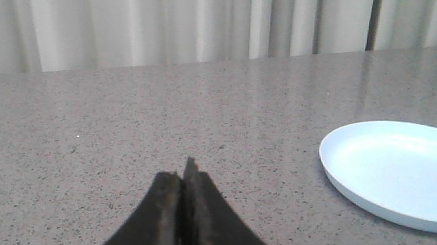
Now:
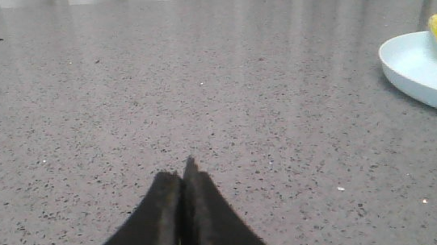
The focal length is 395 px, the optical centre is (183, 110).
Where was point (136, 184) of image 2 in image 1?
out of view
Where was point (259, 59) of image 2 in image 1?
[218, 146]
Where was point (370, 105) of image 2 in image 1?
[308, 203]
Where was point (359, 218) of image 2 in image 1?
out of view
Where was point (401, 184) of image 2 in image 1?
out of view
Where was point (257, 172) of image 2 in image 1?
out of view
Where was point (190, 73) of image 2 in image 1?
[158, 164]
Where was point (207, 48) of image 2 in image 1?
[172, 132]
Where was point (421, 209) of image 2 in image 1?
out of view
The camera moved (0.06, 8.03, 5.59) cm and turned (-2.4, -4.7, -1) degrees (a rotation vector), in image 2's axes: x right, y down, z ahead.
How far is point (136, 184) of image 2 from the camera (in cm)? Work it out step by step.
In image 1: out of view, so can't triangulate
Depth ≈ 24.3 cm
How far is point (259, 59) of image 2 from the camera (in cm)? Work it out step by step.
In image 1: (218, 146)
Lens distortion: small
With the camera's turn undone = (218, 146) rotated by (2.4, 4.7, 1) degrees = (250, 131)
Shift in y = 131 - 59 = 72 px
Pixels from centre = 131 - 110 = 21 px
Depth = (focal length · move down - pixels from centre · move ahead) / shift = (395 · 8.03 - 21 · 5.59) / 72 = (3171.85 - 117.39) / 72 = 3054.46 / 72 = 42.4 cm
